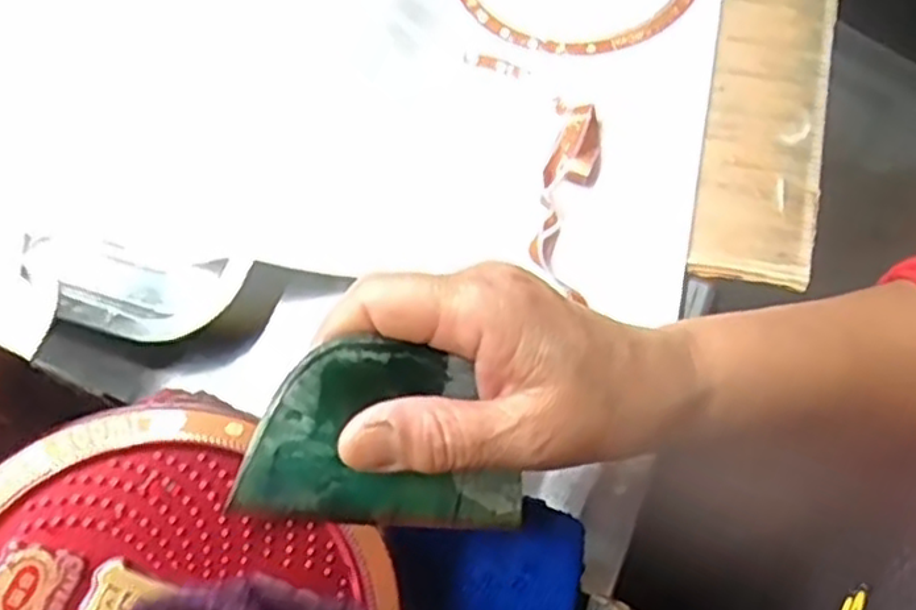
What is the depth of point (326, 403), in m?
0.262
